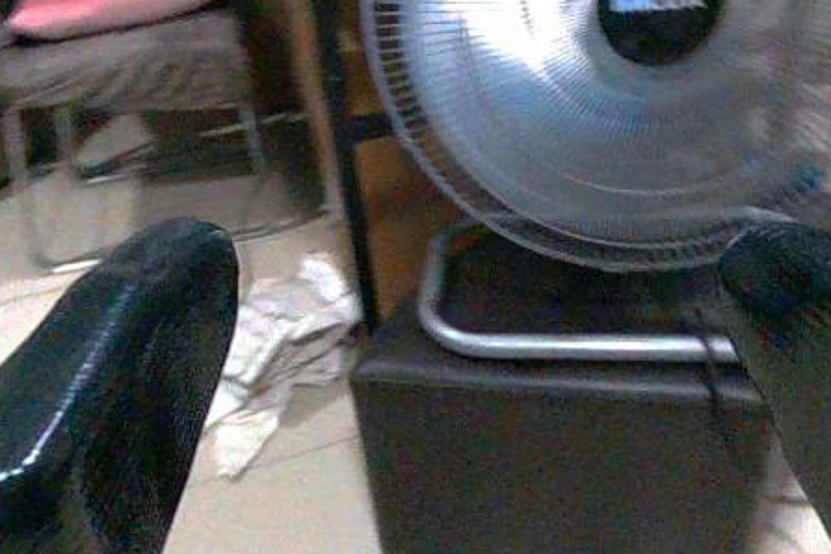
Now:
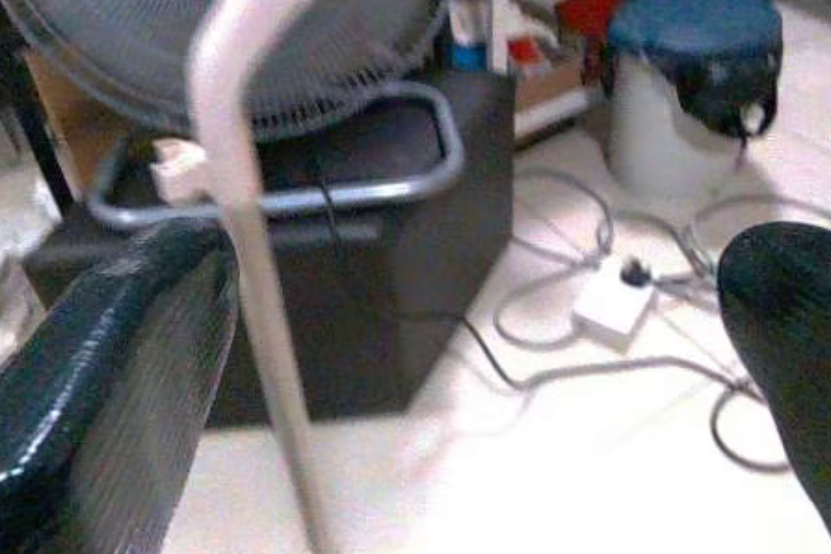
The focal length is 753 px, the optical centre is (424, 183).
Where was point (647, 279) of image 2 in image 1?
out of view
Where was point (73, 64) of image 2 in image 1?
[444, 165]
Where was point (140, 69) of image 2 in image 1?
[520, 179]
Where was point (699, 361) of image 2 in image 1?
out of view
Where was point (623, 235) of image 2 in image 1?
out of view
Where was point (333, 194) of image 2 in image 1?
[713, 344]
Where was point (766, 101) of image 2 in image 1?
out of view
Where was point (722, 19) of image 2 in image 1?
out of view
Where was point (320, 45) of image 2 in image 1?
[730, 171]
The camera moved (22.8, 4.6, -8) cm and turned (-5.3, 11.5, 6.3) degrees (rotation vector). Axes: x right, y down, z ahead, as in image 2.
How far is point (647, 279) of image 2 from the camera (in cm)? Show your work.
Match in image 1: out of view, so can't triangulate
Depth ≈ 109.6 cm
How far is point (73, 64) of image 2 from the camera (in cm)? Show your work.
Match in image 1: (444, 165)
Lens distortion: small
Corrected for the turn = (444, 165) rotated by (5.3, -11.5, -6.3) degrees = (285, 100)
Shift in x = 285 - 73 = 212 px
Pixels from centre = 285 - 424 = -139 px
Depth = (focal length * move right - pixels from centre * move ahead) / shift = (753 * 22.8 - (-139) * (-8)) / 212 = (17168.4 - 1112) / 212 = 16056.4 / 212 = 75.7 cm
